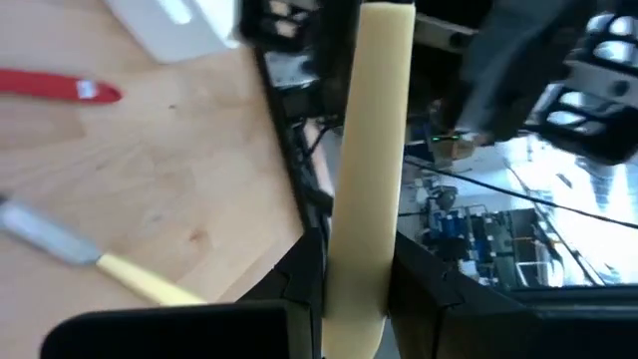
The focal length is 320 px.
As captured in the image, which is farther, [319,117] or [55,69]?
[319,117]

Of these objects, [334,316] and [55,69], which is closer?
[334,316]

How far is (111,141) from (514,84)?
10.73 inches

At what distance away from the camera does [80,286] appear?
0.707ft

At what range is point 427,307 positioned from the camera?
0.068 metres

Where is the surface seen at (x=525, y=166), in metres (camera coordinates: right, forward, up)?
(2.530, 3.967, 0.208)

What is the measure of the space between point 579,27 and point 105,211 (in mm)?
292

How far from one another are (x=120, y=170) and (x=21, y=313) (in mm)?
111

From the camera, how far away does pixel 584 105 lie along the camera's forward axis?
0.140 meters

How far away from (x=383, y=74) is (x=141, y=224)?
25.2cm

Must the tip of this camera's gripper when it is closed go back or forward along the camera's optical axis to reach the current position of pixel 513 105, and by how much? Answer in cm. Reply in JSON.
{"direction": "forward", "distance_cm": 2.0}

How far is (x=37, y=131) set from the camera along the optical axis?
0.206m

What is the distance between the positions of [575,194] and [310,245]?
4.624 metres

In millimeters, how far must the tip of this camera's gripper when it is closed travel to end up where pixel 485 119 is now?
80

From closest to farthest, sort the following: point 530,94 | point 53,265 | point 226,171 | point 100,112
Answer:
point 530,94
point 53,265
point 100,112
point 226,171

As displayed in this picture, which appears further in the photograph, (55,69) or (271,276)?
(55,69)

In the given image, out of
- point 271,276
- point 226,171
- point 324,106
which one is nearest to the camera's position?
point 271,276

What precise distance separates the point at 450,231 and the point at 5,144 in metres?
4.823

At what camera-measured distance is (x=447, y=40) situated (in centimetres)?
13.7

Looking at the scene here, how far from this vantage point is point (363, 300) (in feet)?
0.276

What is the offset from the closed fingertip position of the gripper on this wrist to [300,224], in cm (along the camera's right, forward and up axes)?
(-4.5, 42.2, -5.0)

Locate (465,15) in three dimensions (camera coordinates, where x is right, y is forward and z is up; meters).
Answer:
(0.059, 0.131, 0.068)

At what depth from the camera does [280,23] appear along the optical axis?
0.162 m

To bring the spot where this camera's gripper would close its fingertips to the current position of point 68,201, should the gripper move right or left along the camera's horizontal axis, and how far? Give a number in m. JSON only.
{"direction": "left", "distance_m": 0.182}

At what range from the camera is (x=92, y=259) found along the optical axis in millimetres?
224

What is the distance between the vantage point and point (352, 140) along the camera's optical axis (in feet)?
0.281

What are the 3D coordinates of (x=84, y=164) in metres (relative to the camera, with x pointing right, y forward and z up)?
(-0.171, 0.231, 0.014)
